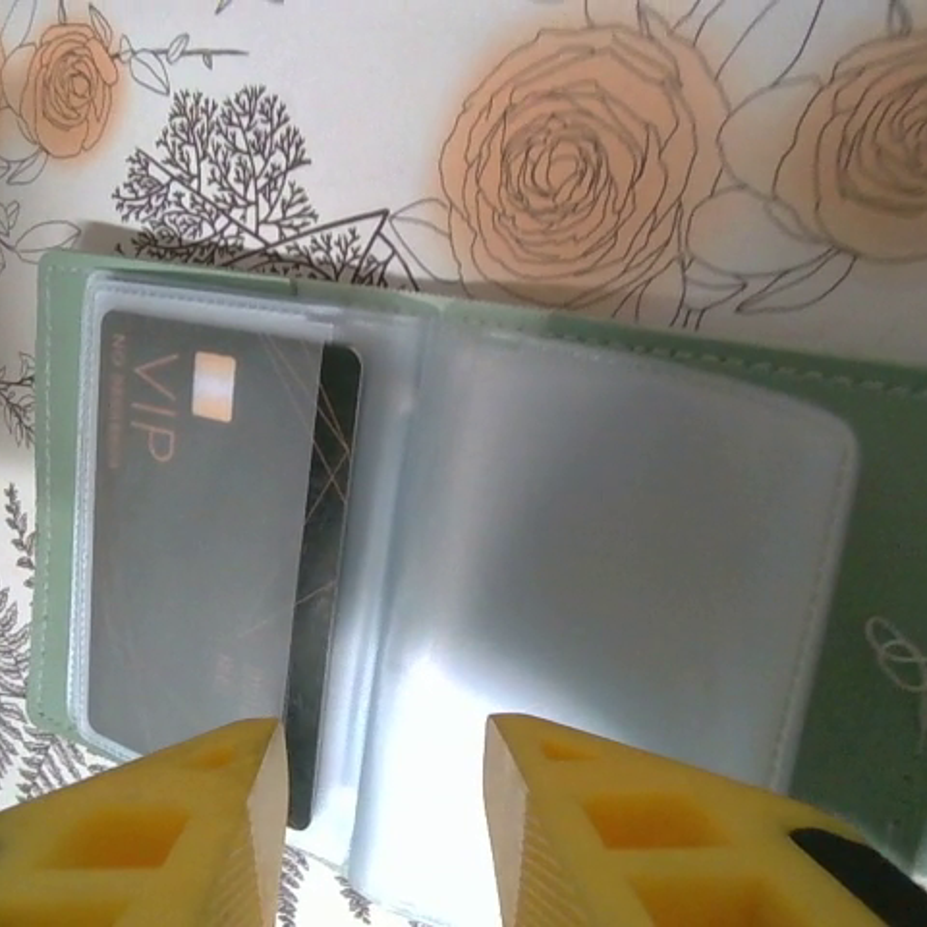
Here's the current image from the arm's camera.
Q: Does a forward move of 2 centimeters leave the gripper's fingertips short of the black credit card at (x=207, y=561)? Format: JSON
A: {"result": true}
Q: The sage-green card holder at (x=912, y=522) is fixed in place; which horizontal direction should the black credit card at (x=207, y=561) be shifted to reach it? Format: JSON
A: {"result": "right"}
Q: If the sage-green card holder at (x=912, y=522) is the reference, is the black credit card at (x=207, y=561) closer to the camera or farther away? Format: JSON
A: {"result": "farther"}
